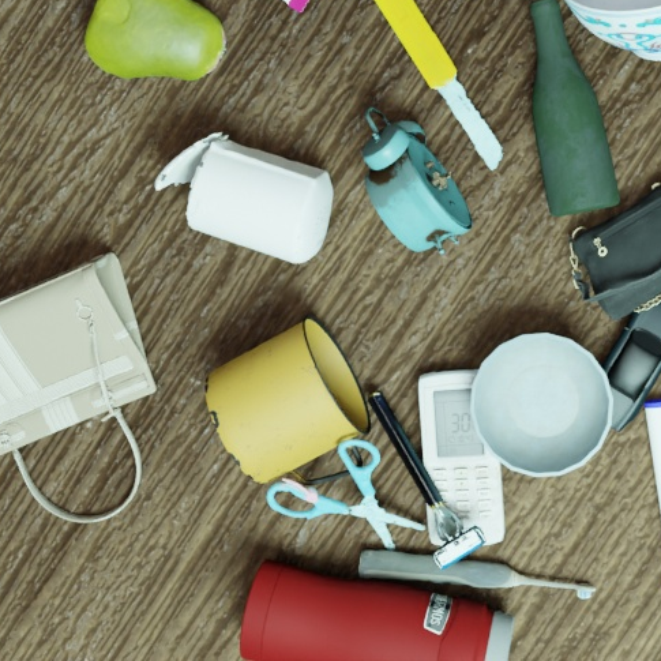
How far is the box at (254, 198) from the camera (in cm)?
98.3
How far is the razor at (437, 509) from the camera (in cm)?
96.8
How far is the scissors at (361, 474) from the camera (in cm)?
96.0
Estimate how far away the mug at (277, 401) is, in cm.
96.4
